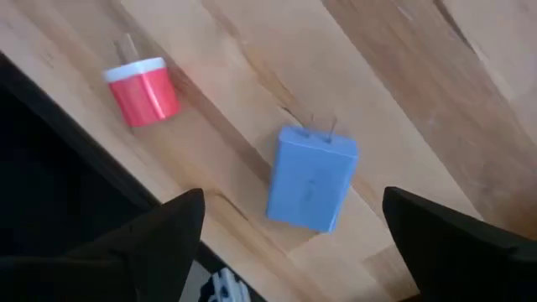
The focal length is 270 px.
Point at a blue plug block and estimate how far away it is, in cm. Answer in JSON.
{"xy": [315, 163], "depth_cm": 14.9}
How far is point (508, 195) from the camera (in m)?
0.169
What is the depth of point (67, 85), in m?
0.192
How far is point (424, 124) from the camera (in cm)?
16.1
